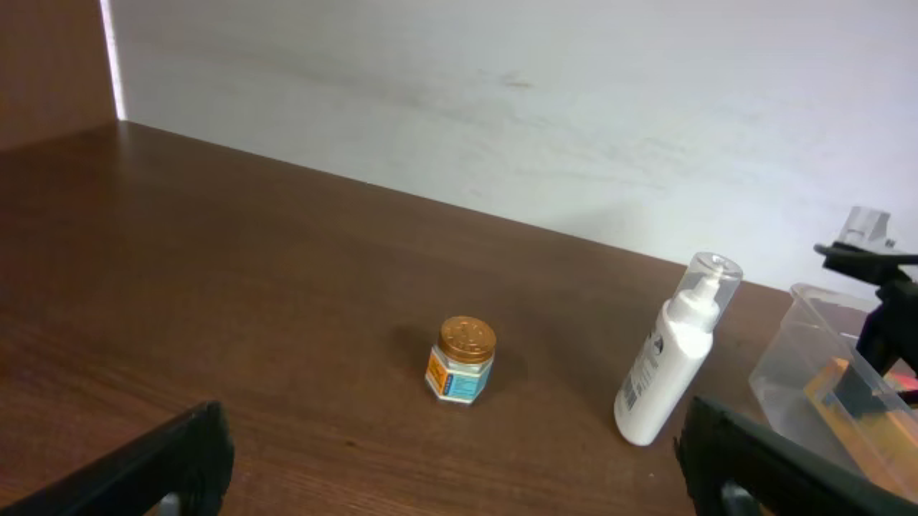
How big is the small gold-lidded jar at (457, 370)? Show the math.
Physical size ~ 5.8 cm
Endpoints: (449, 400), (472, 319)
Apparent size = sqrt((472 - 449)**2 + (400 - 319)**2) = 84 px
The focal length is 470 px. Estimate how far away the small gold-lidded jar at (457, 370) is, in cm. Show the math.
Depth = focal length * physical size / apparent size = 470 * 5.8 / 84 = 32.5 cm
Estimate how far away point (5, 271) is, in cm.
35.0
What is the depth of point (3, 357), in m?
0.284
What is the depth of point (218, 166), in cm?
58.8
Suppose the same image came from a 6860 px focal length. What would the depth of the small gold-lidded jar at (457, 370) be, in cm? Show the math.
Depth = focal length * physical size / apparent size = 6860 * 5.8 / 84 = 473.7 cm
